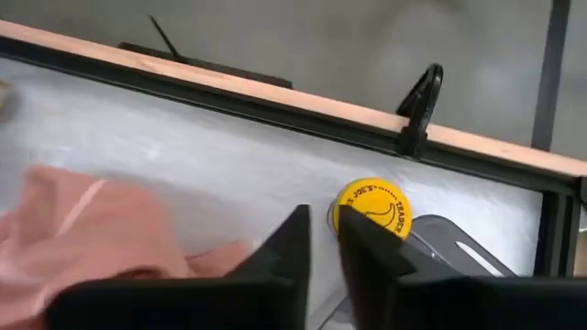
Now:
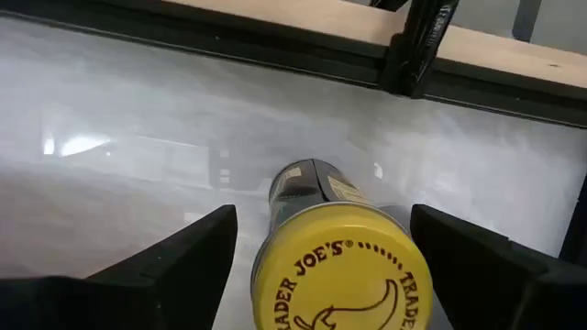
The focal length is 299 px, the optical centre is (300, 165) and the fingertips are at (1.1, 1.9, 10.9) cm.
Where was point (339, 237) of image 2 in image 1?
[371, 184]
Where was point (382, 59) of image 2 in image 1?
[396, 139]
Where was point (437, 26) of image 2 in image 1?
[423, 121]
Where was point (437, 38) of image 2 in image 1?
[424, 127]
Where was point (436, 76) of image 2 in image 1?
[428, 149]
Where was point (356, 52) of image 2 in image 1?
[382, 134]
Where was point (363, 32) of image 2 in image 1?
[386, 125]
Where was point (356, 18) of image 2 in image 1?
[382, 118]
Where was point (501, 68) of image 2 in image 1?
[469, 148]
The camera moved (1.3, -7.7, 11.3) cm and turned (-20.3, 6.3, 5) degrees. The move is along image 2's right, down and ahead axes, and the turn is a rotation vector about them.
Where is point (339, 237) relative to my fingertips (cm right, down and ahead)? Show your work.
Same point in image 1: (371, 184)
Lens distortion: small
Without the rotation = (371, 184) rotated by (20.3, -6.3, -5) degrees = (336, 71)
Parallax in y = 71 − 237 = -166 px
Pixels from centre = 71 − 165 = -94 px
Depth = (focal length × move down − pixels from centre × move ahead) ÷ parallax = (299 × (-7.7) − (-94) × 11.3) ÷ (-166) = (-2302.3 − (-1062.2)) ÷ (-166) = -1240.1 ÷ (-166) = 7.5 cm
Right of the camera = (x − centre x) × depth ÷ focal length = (339 − 300) × 7.5 ÷ 299 = 1.0 cm
Down from the camera = (y − centre y) × depth ÷ focal length = (237 − 165) × 7.5 ÷ 299 = 1.8 cm
Offset = (right, down, depth) − fingertips = (1.0, 1.8, 7.5) − (1.1, 1.9, 10.9) = (-0.1, -0.1, -3.4) cm
Is that point where the fingertips would close? maybe
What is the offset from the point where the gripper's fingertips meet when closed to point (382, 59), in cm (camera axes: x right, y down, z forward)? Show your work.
Same point in image 1: (396, 139)
Lens distortion: small
Without the rotation = (396, 139) rotated by (20.3, -6.3, -5) degrees = (361, 19)
Parallax in y = 19 − 59 = -40 px
Pixels from centre = 19 − 165 = -146 px
Depth = (focal length × move down − pixels from centre × move ahead) ÷ parallax = (299 × (-7.7) − (-146) × 11.3) ÷ (-40) = (-2302.3 − (-1649.8)) ÷ (-40) = -652.5 ÷ (-40) = 16.3 cm
Right of the camera = (x − centre x) × depth ÷ focal length = (382 − 300) × 16.3 ÷ 299 = 4.5 cm
Down from the camera = (y − centre y) × depth ÷ focal length = (59 − 165) × 16.3 ÷ 299 = -5.8 cm
Offset = (right, down, depth) − fingertips = (4.5, -5.8, 16.3) − (1.1, 1.9, 10.9) = (3.4, -7.7, 5.4) cm
Is that point where the fingertips would close? no
